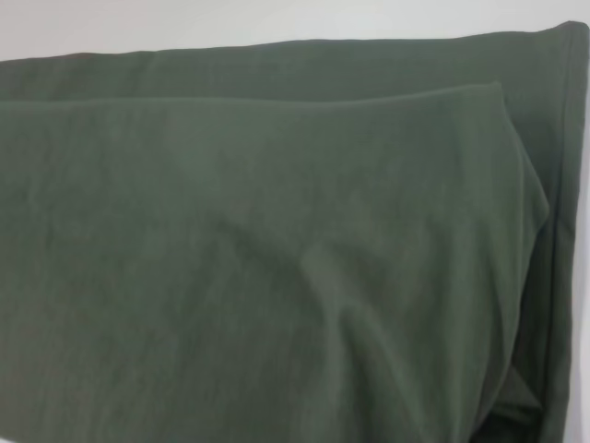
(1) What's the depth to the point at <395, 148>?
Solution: 10.8 inches.
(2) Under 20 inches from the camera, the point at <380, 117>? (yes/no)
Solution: yes
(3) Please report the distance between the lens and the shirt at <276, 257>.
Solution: It's roughly 10.1 inches from the lens.
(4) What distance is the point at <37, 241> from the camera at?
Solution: The point at <37, 241> sits about 12.2 inches away.
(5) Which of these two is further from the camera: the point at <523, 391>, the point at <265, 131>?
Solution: The point at <265, 131>, by depth.
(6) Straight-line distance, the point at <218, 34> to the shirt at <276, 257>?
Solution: Around 7.9 inches.
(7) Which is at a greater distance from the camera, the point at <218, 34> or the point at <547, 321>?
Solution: The point at <218, 34> is farther.
